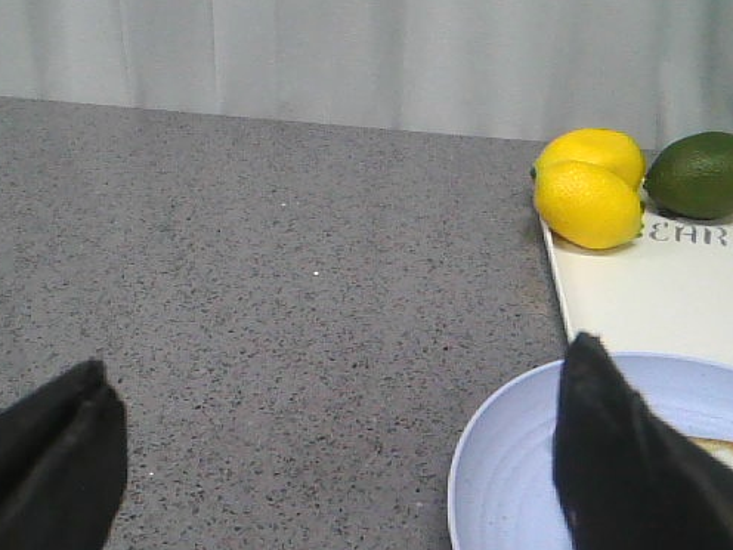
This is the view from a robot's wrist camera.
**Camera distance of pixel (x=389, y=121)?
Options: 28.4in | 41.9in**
28.4in

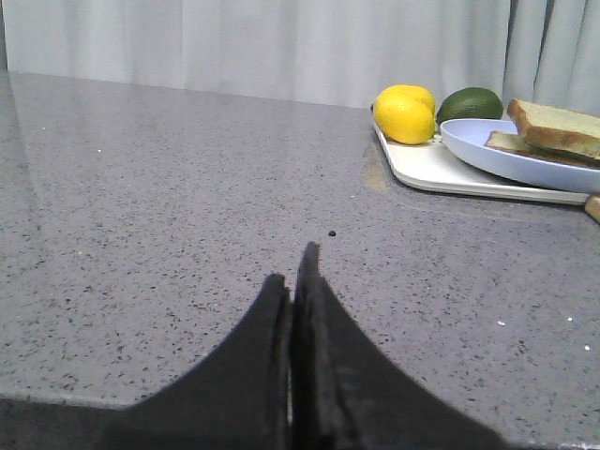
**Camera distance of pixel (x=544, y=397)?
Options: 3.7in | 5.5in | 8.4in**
8.4in

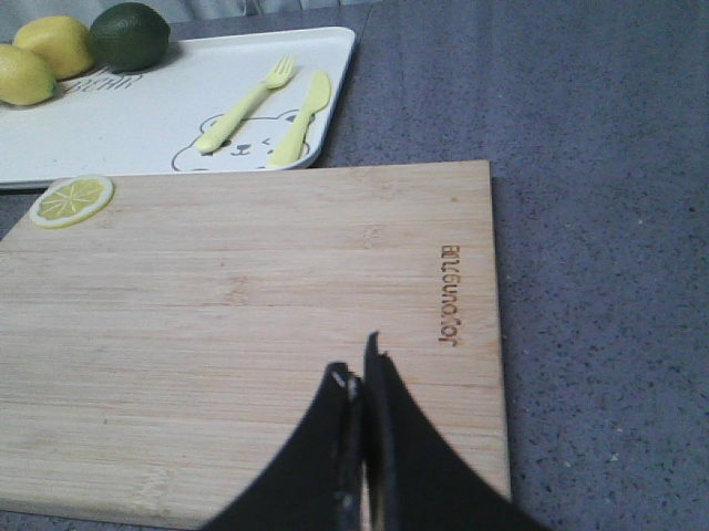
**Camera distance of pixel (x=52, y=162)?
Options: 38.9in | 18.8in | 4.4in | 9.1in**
18.8in

